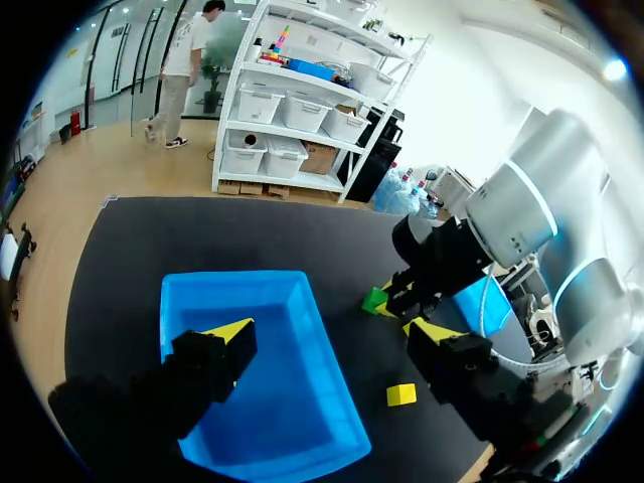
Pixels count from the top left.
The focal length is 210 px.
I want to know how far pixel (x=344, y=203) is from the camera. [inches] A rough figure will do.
~75 in

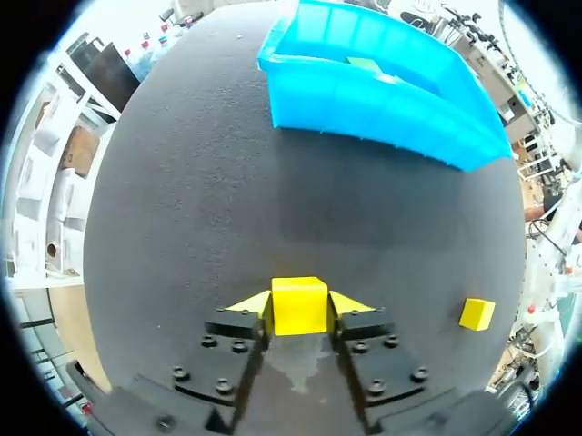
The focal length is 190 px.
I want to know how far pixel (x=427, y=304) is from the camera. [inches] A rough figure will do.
~5 in

